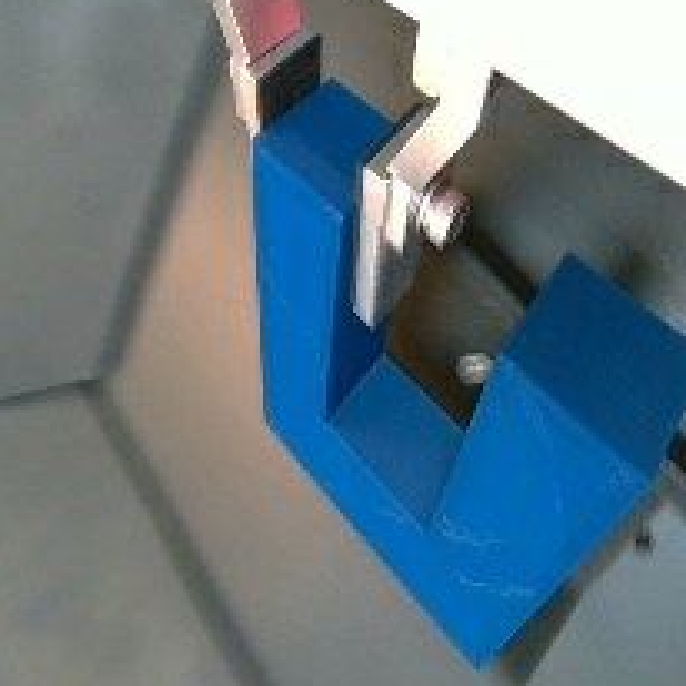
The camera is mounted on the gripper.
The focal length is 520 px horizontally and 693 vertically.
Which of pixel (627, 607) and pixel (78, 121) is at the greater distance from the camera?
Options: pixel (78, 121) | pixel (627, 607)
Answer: pixel (78, 121)
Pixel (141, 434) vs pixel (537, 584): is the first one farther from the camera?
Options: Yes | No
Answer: Yes
